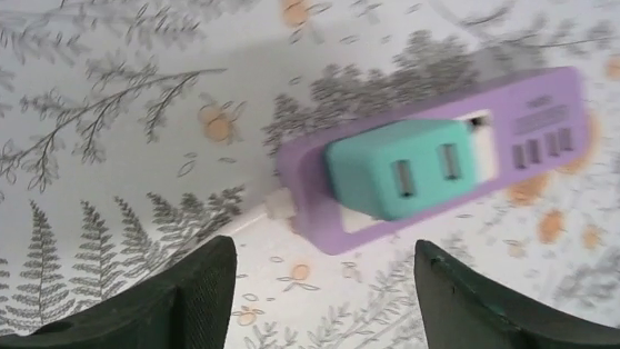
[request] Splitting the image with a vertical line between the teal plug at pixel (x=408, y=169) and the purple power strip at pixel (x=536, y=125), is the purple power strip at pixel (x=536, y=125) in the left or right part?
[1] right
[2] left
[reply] 1
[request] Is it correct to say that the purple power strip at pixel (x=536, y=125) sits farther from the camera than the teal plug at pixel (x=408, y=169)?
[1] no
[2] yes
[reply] 2
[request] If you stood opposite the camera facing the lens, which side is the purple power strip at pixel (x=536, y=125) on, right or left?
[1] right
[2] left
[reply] 2
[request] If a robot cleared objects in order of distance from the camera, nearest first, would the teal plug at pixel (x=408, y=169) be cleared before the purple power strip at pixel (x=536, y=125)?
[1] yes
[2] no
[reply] 1
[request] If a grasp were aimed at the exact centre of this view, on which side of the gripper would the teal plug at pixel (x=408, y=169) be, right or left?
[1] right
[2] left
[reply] 1
